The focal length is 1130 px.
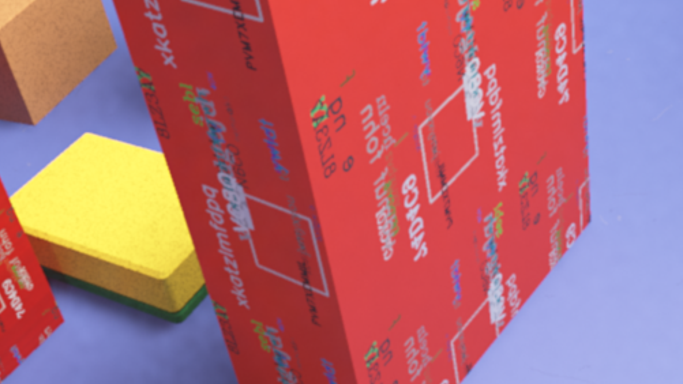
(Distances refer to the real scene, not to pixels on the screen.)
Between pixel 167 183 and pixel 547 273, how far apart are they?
17.0cm

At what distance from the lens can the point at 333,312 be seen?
0.344 m

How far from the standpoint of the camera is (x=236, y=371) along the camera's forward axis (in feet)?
1.352

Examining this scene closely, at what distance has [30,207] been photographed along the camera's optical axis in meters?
0.504

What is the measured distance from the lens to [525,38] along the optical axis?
385 mm

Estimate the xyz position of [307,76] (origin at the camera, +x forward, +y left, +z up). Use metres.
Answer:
(0.295, 0.009, 0.030)

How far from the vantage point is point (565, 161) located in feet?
1.443

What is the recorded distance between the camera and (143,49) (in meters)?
0.322

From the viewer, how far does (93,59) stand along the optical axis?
0.642 m

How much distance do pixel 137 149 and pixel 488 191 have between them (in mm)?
196

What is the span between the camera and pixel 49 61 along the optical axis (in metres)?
0.610

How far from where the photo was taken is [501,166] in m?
0.398

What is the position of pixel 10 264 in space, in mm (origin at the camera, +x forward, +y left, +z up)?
(451, 131, -29)

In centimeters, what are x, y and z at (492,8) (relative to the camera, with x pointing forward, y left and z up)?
(36.1, -4.8, 5.9)
